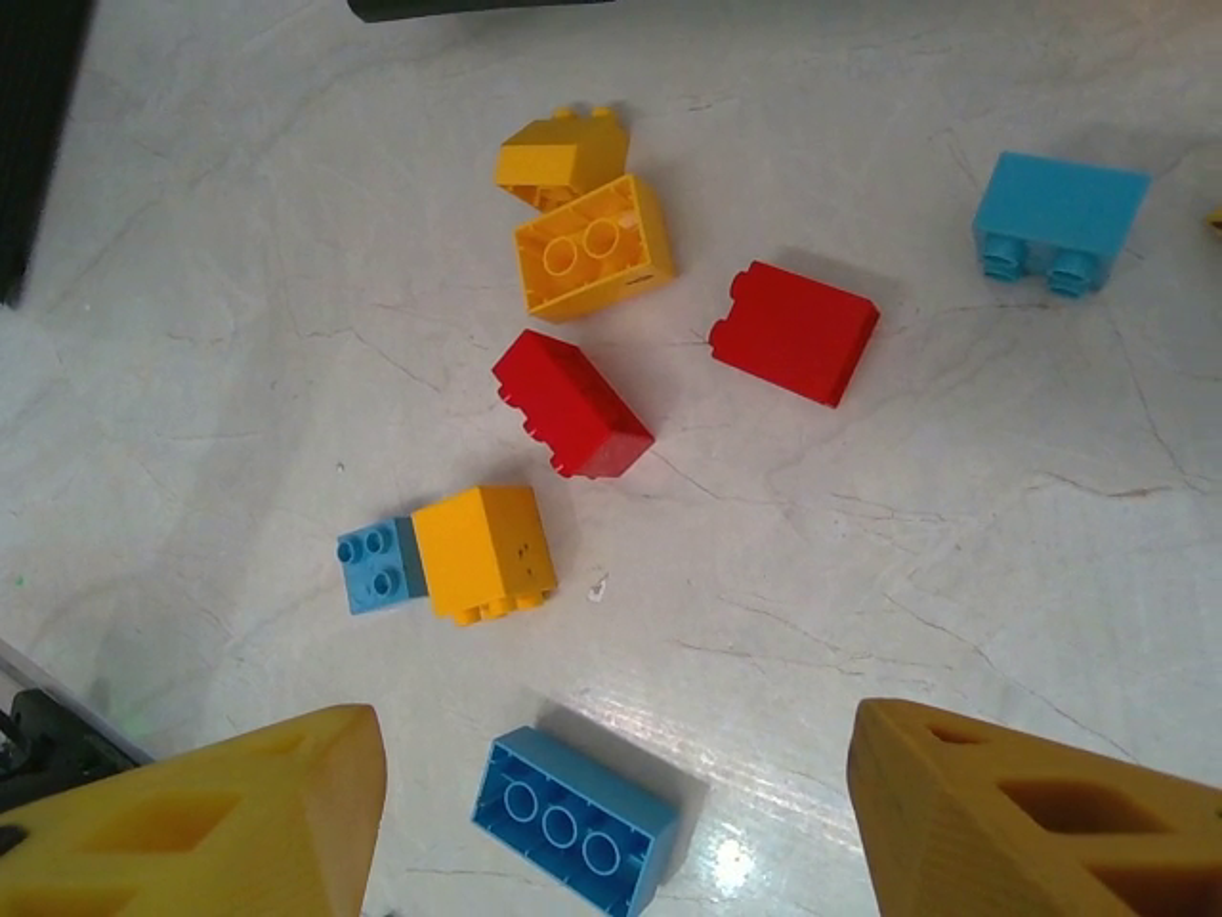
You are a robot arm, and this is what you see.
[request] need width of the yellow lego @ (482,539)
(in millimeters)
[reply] Around 43 mm.
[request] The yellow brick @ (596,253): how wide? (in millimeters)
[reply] Around 36 mm.
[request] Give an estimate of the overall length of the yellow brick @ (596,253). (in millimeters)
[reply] Around 51 mm.
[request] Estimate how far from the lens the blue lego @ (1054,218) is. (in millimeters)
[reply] Around 172 mm.
